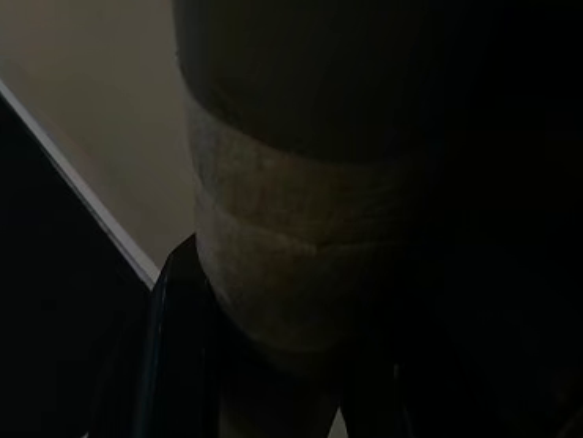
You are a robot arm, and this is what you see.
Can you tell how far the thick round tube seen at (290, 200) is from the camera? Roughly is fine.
The camera is separated from the thick round tube seen at (290, 200) by 6cm.
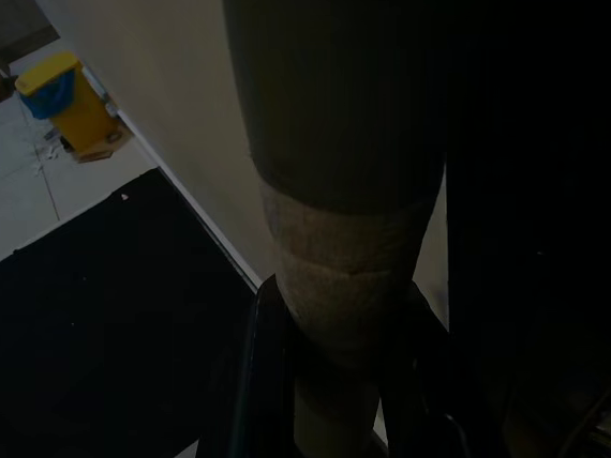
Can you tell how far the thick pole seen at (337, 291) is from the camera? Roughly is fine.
The camera is separated from the thick pole seen at (337, 291) by 6cm.
